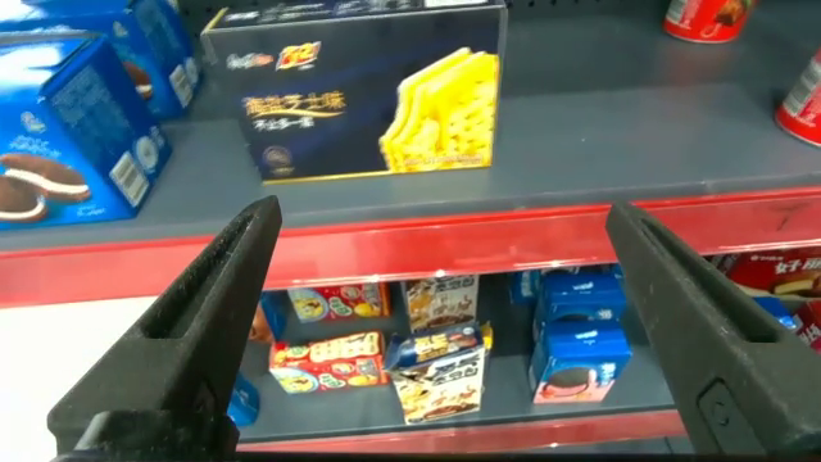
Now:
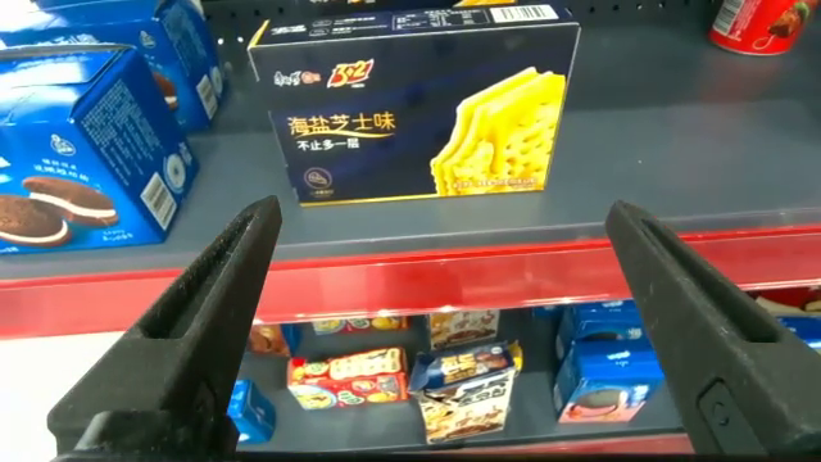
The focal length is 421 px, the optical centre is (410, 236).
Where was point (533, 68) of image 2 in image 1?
[466, 49]
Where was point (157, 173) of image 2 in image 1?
[127, 153]
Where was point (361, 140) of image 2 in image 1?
[314, 119]
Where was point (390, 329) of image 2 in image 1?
[372, 316]
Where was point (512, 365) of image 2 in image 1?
[481, 343]
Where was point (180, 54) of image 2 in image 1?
[152, 45]
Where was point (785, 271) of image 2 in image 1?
[713, 238]
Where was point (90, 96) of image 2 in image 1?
[59, 78]
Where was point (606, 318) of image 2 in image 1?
[576, 301]
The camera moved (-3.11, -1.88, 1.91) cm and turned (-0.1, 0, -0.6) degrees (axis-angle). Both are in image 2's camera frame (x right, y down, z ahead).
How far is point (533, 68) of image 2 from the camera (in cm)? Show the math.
In image 1: (466, 49)
Lens distortion: small
Without the rotation = (466, 49) rotated by (0.1, 0, 0.6) degrees = (468, 49)
Parallax in x = 468 - 533 = -65 px
Pixels from centre = 468 - 410 = 58 px
Depth = (focal length * move right - pixels from centre * move ahead) / parallax = (421 * (-3.11) - 58 * 1.91) / (-65) = (-1309.31 - 110.78) / (-65) = -1420.09 / (-65) = 21.8 cm
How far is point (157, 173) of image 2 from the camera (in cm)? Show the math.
In image 1: (127, 153)
Lens distortion: small
Without the rotation = (127, 153) rotated by (0.1, 0, 0.6) degrees = (128, 149)
Parallax in x = 128 - 157 = -29 px
Pixels from centre = 128 - 410 = -282 px
Depth = (focal length * move right - pixels from centre * move ahead) / parallax = (421 * (-3.11) - (-282) * 1.91) / (-29) = (-1309.31 - (-538.62)) / (-29) = -770.69 / (-29) = 26.6 cm
